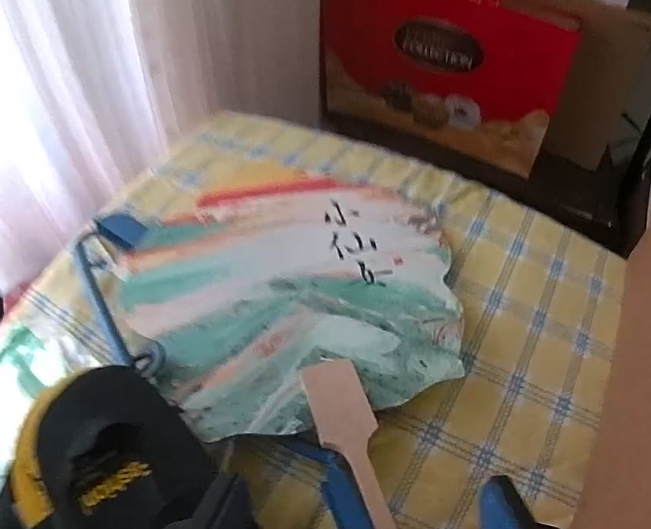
1. Is the point at column 578, row 427 set back farther from the camera than the point at column 380, row 251? Answer yes or no.
No
2. Depth of the point at column 44, row 234 from the viewer?
Around 52.8 centimeters
3. Need depth of the point at column 226, row 303 from the camera.
Around 26.7 centimeters
4. How far back from the lens is the point at column 213, row 186?
Around 34.4 centimeters
